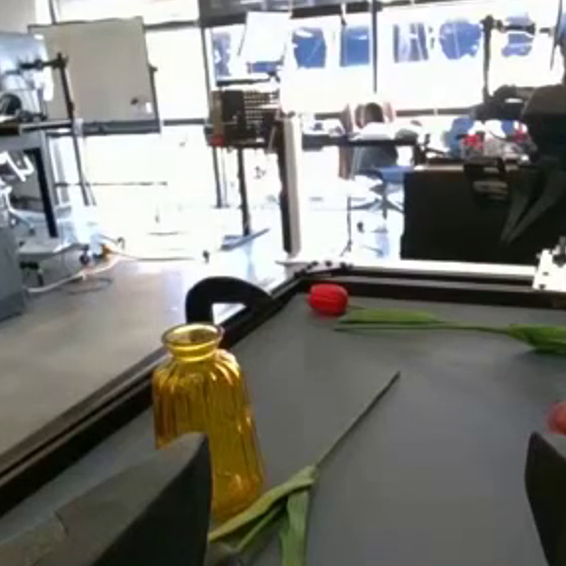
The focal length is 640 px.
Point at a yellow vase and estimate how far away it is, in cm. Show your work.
Position in the image: (200, 389)
Edges: (183, 325), (222, 519)
Size in pixels = √((222 - 183)² + (519 - 325)²) = 198 px
Real size ≈ 11.5 cm
Distance = focal length × real size / size in pixels = 640 × 11.5 / 198 = 37.2 cm
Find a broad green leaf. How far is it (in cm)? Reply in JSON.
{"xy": [300, 482], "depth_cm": 39.7}
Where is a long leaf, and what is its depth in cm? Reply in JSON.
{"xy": [292, 533], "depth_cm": 35.9}
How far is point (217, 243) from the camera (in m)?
4.417
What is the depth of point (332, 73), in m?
4.282
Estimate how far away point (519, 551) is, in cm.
34.7
